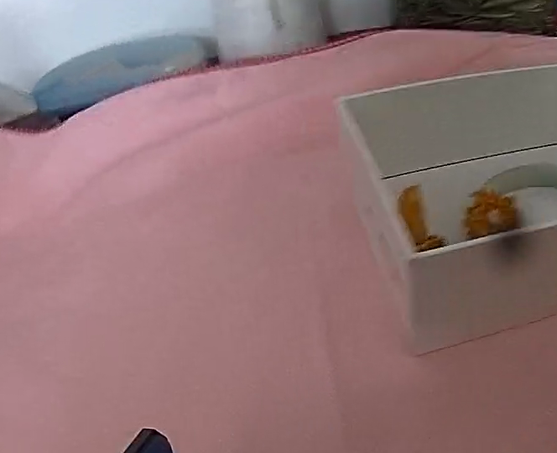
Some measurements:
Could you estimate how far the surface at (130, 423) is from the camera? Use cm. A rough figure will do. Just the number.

17

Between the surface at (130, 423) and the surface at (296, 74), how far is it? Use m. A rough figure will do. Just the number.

0.19

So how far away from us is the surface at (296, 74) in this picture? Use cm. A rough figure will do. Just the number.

27

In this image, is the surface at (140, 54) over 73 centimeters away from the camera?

No.

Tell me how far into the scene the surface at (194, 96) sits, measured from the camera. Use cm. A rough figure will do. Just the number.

29

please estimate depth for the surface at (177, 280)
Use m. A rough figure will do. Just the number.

0.21

